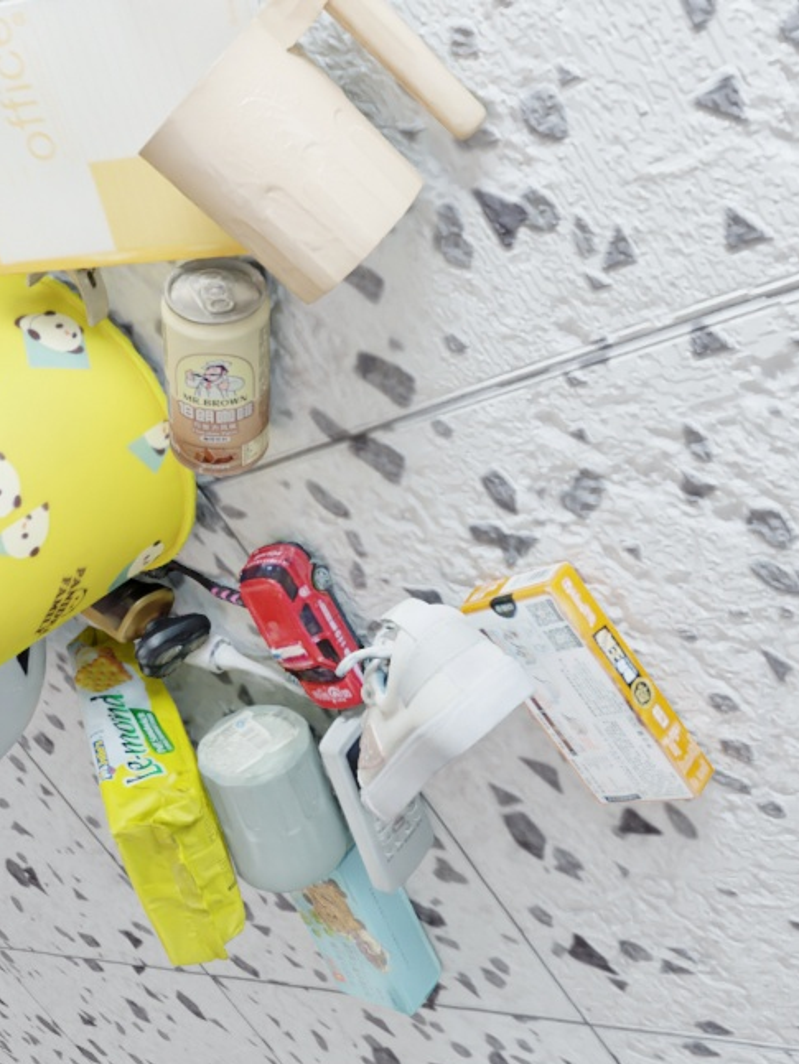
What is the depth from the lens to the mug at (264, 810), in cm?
103.3
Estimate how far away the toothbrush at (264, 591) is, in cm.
101.4
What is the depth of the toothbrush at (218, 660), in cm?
108.0
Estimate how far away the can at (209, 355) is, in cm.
83.4
